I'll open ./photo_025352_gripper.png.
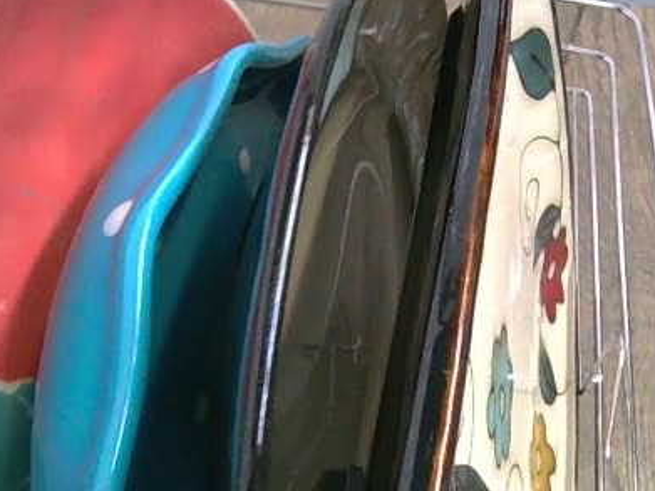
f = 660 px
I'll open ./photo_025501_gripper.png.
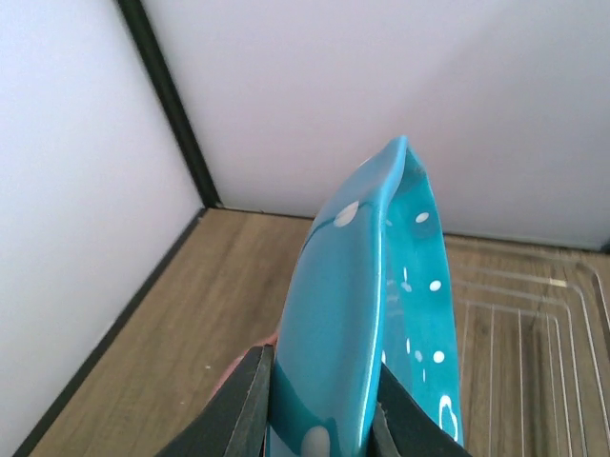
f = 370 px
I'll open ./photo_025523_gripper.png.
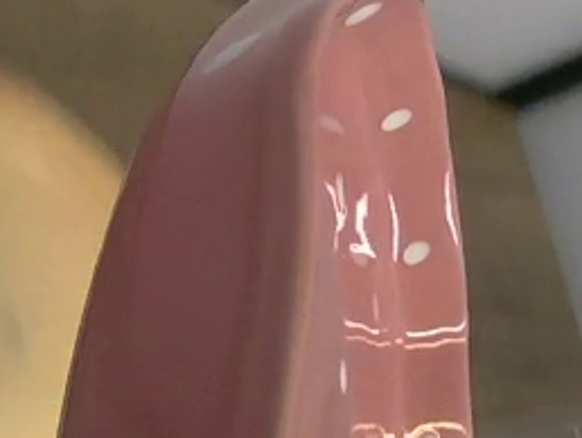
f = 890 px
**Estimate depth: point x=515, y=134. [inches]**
36.6 inches

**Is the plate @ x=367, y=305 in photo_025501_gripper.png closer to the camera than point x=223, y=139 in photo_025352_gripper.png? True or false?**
true

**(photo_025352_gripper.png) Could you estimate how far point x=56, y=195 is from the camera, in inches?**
6.5 inches

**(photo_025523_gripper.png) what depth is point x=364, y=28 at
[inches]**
6.7 inches

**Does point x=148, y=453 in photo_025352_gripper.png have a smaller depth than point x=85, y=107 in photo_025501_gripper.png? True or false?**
true

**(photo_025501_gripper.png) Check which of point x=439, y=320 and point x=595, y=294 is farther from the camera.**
point x=595, y=294

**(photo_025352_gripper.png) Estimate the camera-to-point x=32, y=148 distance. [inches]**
6.2 inches

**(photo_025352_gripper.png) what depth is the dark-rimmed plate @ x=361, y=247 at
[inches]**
4.6 inches

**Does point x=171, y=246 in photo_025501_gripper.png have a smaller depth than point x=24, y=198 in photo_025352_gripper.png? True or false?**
false

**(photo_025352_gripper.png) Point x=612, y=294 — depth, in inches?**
13.4 inches

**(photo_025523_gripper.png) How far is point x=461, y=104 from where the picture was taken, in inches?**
33.4 inches

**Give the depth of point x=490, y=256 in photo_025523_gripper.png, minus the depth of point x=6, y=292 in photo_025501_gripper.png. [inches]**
13.7 inches

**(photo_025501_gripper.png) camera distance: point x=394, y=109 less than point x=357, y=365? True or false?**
false

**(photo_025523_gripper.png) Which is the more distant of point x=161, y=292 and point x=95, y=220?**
point x=95, y=220

